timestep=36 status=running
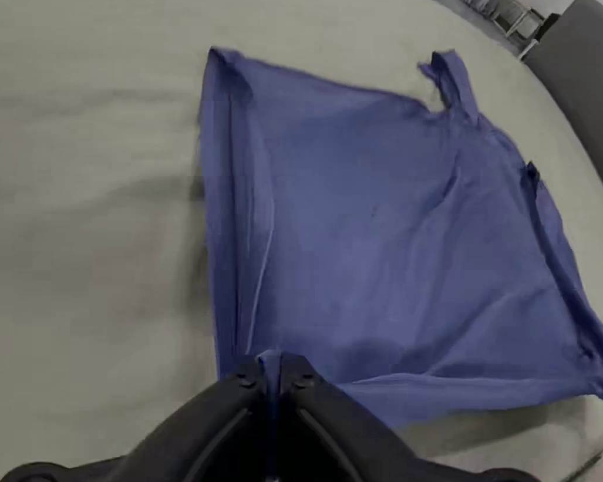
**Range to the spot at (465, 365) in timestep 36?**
about 27.5cm

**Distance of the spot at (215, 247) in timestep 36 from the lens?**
about 22.9cm

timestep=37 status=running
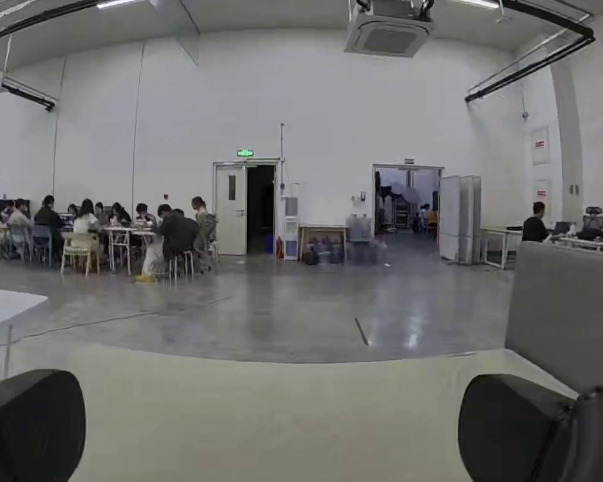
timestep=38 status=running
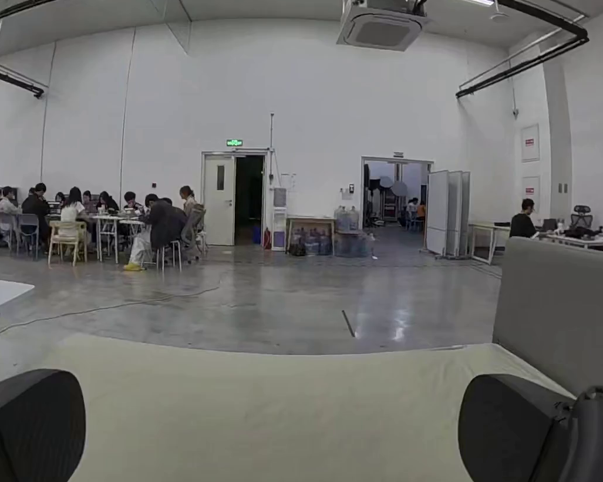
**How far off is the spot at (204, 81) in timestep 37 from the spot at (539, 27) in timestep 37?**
about 815.0cm

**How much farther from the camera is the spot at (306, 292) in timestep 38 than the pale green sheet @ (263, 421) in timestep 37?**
320.2cm

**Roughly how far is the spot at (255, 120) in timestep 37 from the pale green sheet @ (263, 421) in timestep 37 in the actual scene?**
about 699.5cm

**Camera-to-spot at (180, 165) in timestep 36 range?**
about 25.2cm

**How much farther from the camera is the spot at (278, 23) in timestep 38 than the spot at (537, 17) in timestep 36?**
255.3cm

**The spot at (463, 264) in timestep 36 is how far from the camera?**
about 33.3cm

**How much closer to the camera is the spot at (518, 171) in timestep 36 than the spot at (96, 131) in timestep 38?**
616.6cm

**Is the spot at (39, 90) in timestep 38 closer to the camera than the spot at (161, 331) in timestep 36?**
nope

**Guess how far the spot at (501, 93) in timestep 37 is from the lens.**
about 711.3cm

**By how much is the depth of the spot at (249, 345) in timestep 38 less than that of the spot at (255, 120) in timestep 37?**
452.8cm

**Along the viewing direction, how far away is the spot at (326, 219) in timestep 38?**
about 682.9cm

